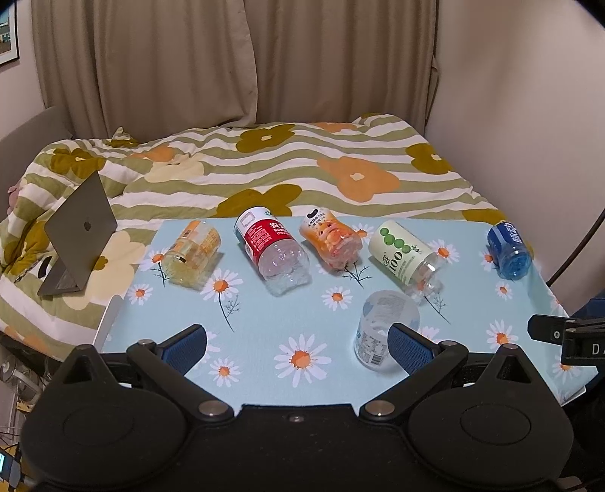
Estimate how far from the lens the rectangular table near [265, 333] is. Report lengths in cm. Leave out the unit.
33.2

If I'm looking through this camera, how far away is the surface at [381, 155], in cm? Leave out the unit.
104.1

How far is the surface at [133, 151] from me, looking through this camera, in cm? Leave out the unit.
113.6

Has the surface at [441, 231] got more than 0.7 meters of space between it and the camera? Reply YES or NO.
NO

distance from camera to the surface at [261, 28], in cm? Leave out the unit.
96.4

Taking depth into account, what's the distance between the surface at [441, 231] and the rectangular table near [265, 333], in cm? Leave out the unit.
36.3

